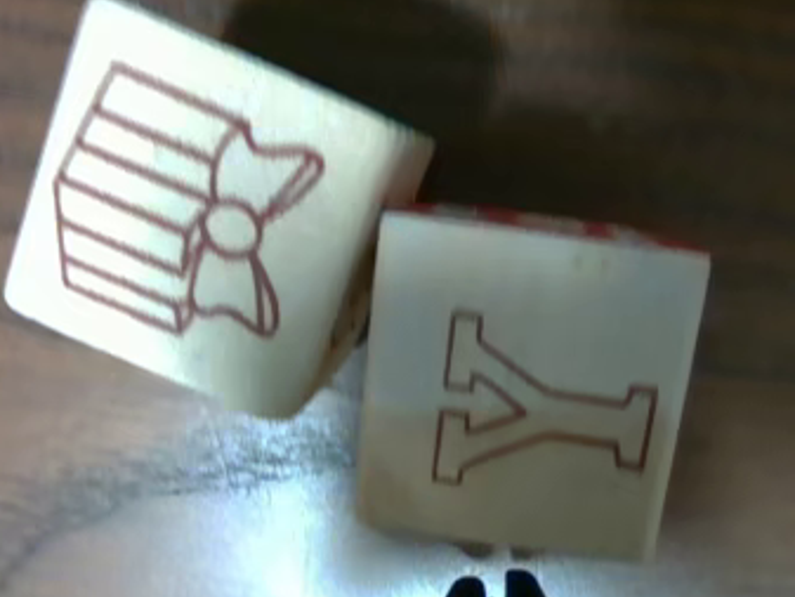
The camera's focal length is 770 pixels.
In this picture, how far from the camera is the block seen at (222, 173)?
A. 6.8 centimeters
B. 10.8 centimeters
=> A
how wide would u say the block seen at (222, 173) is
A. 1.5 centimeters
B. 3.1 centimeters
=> B
